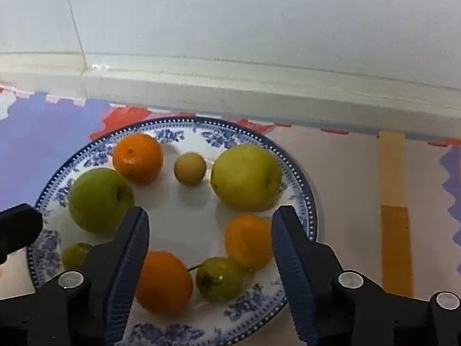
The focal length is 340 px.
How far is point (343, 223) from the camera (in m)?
0.230
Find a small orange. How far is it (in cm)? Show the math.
Location: (138, 157)
Endpoints: (111, 158), (163, 158)
Span in pixels = 163 − 111 = 52 px
Actual span ≈ 4.2 cm
Distance = focal length × actual span ÷ span in pixels = 340 × 4.2 ÷ 52 = 27.5 cm
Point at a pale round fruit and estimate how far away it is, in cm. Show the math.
Location: (191, 169)
Endpoints: (178, 156), (202, 181)
Span in pixels = √((202 − 178)² + (181 − 156)²) = 35 px
Actual span ≈ 2.6 cm
Distance = focal length × actual span ÷ span in pixels = 340 × 2.6 ÷ 35 = 25.3 cm
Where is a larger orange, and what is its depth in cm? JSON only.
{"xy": [164, 282], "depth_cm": 17.3}
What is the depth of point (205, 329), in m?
0.171
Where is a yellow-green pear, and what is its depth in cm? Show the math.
Location: (246, 178)
Endpoints: (211, 174), (282, 181)
Span in pixels = √((282 − 211)² + (181 − 174)²) = 71 px
Actual span ≈ 5.0 cm
Distance = focal length × actual span ÷ span in pixels = 340 × 5.0 ÷ 71 = 23.9 cm
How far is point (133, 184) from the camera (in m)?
0.271
